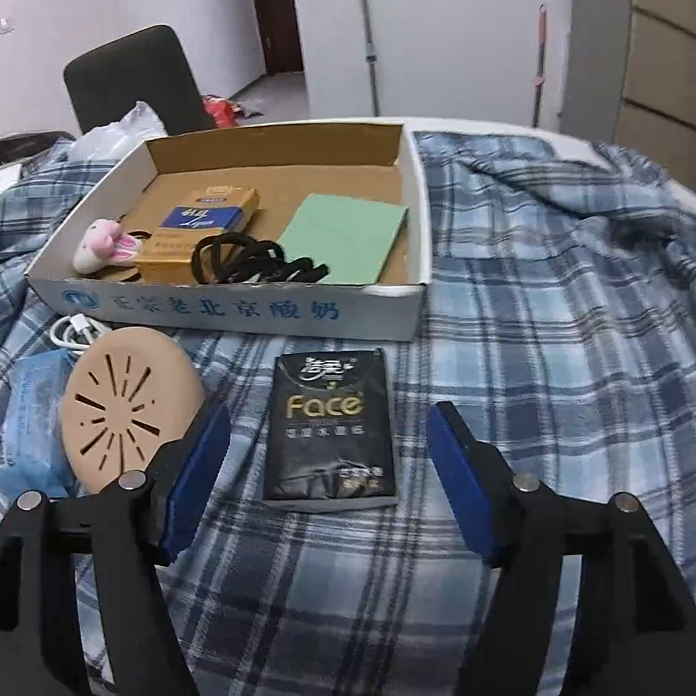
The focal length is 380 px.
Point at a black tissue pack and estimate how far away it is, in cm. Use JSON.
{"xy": [329, 440], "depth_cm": 13.0}
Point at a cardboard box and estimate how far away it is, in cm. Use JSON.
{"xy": [288, 160], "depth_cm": 30.5}
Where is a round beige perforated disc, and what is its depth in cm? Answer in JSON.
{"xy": [132, 396], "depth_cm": 14.2}
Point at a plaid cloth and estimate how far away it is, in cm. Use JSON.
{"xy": [598, 337], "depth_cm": 15.9}
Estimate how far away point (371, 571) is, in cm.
11.3
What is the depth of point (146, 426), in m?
0.134
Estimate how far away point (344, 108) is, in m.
1.261
